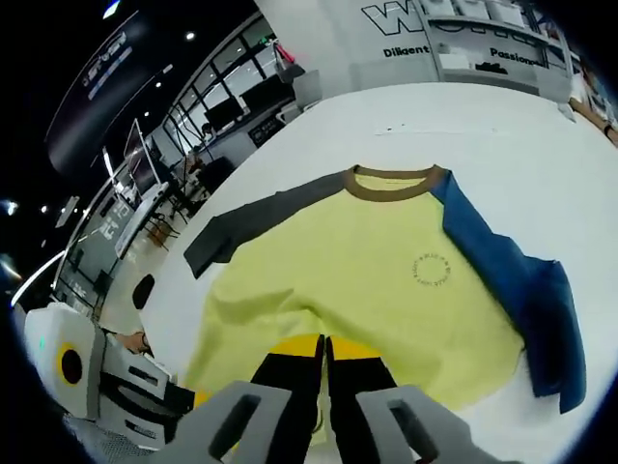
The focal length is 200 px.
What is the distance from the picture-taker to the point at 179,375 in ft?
0.600

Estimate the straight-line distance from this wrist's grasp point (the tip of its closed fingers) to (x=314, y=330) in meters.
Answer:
0.049

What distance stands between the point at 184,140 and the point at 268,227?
21.077 ft

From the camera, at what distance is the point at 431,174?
0.224 meters

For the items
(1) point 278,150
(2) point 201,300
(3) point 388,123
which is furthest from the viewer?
(1) point 278,150

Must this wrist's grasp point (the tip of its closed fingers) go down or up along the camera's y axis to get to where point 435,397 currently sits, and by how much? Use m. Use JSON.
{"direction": "down", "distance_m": 0.053}

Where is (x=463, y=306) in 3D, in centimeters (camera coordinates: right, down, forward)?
(11.3, 5.1, 12.6)

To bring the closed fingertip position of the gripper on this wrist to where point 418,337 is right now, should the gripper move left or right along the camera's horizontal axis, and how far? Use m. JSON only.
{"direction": "right", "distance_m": 0.063}

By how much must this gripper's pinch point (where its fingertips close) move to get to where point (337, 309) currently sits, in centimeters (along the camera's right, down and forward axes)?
(0.3, 0.4, 4.5)

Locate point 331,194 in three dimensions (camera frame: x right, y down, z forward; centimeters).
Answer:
(1.6, -6.7, 28.3)

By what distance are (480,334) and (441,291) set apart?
2.03 inches

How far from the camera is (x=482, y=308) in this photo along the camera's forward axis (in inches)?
4.61

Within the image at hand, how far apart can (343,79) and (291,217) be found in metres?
2.584

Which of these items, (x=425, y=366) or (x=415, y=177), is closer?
(x=425, y=366)

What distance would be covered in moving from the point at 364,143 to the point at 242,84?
4.104 m

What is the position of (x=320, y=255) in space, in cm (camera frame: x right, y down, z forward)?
(-0.1, 1.5, 22.1)

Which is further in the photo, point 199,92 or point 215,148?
point 199,92

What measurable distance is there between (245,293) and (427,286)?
0.187 meters

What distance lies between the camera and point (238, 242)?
30.8 centimetres

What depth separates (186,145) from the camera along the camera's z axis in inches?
177.98

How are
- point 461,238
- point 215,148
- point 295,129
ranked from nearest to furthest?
1. point 461,238
2. point 295,129
3. point 215,148

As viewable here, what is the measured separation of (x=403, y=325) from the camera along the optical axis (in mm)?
141

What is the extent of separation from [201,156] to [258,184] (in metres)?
2.588

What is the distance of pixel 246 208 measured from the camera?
0.373m

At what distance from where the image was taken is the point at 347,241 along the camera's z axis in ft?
0.718

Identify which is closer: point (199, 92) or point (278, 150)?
point (278, 150)

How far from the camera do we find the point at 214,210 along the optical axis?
0.453 meters
